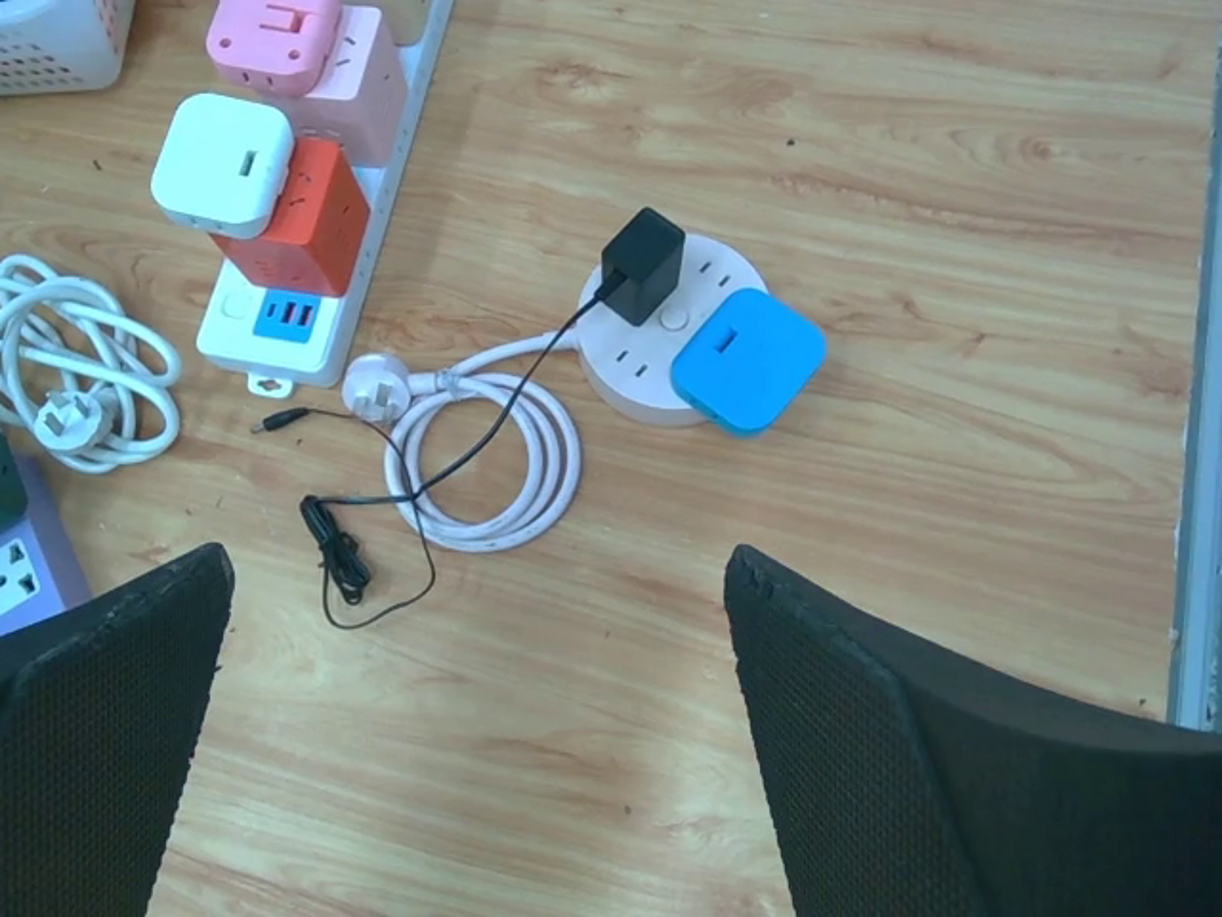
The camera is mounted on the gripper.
Let me check the distance from the blue plug located at (x=747, y=360) to the round white socket located at (x=621, y=373). (Unit: centimetres) No need to be exact. Number only.

6

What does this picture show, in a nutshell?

It shows a gripper's view of power strips, plugs and coiled cables laid out on a wood-grain surface.

camera to the round white socket located at (x=621, y=373) distance pls
(Unit: centimetres) No need to be exact. Number only.

42

Determine whether the blue plug located at (x=747, y=360) is narrower than 4 cm.

no

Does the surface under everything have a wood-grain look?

Yes, it has a wood-grain look.

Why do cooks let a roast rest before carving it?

Resting helps the meat hold on to its juices when it's sliced.

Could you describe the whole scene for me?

Several power strips and colorful plug-in adapters sit on a light wood-grain surface, with coiled white cables beside them. A round white power strip near the middle holds a black power adapter and a blue square plug. Two dark gripper fingers reach in from the lower corners, and part of a white basket shows at the top left.

